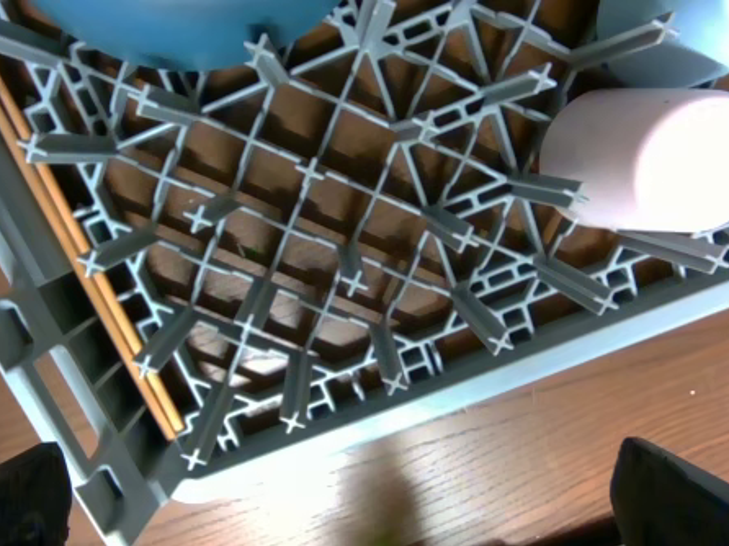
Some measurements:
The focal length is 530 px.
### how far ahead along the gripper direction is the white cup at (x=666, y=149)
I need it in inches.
5.8

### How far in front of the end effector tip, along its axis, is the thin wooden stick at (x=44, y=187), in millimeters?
216

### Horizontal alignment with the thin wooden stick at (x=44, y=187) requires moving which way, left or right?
left

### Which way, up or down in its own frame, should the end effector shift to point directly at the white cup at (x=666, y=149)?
up

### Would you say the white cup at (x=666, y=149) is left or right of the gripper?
right

